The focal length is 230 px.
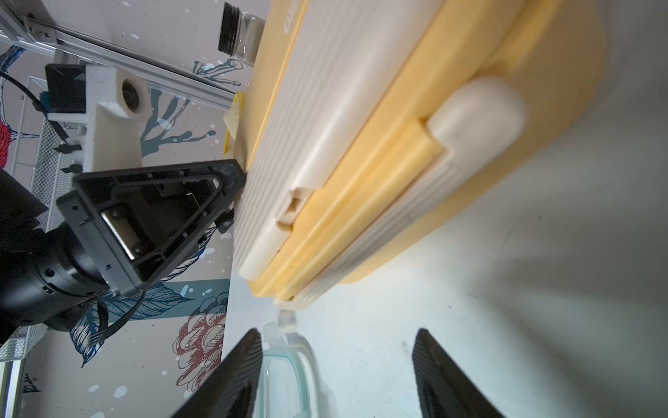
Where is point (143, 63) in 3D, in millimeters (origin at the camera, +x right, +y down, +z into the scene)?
(-435, -303, 529)

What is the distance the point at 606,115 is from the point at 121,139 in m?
0.269

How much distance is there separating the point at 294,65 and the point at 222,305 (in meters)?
0.705

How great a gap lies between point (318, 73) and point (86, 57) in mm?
703

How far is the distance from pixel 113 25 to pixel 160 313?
0.590 meters

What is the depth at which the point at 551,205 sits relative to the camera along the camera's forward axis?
0.090 metres

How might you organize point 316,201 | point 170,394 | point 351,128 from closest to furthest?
point 351,128
point 316,201
point 170,394

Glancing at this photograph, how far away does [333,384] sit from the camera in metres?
0.191

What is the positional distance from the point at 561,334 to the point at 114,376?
80.8 centimetres

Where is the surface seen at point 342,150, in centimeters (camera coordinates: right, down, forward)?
(0.2, -1.6, 7.2)

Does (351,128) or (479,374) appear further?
(479,374)

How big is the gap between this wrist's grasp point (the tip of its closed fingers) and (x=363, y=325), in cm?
8.2

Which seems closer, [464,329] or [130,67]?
[464,329]

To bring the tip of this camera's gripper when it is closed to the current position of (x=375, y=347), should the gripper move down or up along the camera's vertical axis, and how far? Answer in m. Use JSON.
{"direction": "down", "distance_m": 0.037}

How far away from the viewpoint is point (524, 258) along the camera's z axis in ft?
0.312

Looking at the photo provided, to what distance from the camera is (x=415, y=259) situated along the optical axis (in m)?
0.139

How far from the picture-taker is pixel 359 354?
16.8 centimetres

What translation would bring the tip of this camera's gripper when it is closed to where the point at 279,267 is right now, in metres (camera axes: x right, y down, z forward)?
(-0.027, -0.023, 0.017)

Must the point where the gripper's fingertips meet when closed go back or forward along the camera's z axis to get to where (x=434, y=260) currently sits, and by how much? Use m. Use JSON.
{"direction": "forward", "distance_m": 0.033}

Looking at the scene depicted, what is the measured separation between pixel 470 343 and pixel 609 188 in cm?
7.8

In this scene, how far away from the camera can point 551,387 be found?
0.084 m

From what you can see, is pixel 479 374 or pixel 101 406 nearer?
pixel 479 374

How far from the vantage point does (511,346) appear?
0.313 feet

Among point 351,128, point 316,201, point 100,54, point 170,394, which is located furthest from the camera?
point 170,394

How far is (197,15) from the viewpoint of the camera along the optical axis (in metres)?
0.409

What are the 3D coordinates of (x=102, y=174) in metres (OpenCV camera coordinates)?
(-0.123, -0.016, 0.123)

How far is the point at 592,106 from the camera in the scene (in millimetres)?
83
